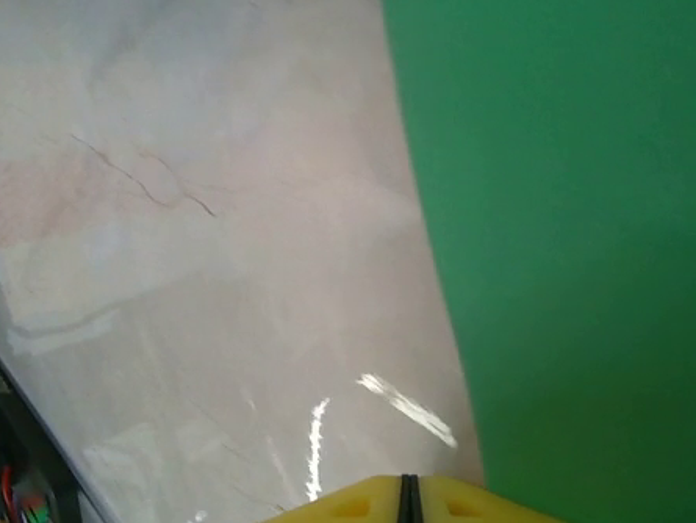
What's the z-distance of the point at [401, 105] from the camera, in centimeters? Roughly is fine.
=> 8 centimeters
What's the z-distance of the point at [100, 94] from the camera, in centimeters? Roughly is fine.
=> 16 centimeters
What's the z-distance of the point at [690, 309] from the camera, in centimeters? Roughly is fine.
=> 6 centimeters
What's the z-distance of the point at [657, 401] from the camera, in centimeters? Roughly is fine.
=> 6 centimeters
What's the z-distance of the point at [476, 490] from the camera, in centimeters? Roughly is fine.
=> 8 centimeters
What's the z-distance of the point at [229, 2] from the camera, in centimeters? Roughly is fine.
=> 11 centimeters
